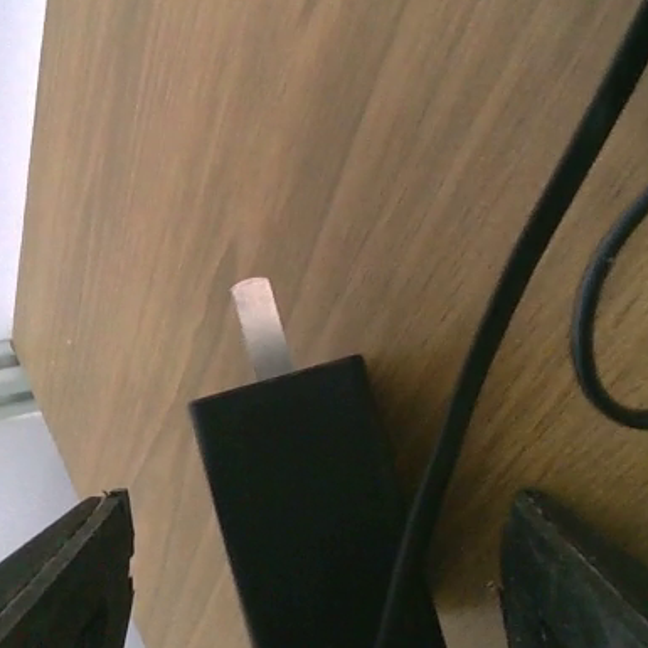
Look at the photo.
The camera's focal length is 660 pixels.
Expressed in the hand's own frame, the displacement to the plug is 1 mm left, 7 mm up and 1 mm back.
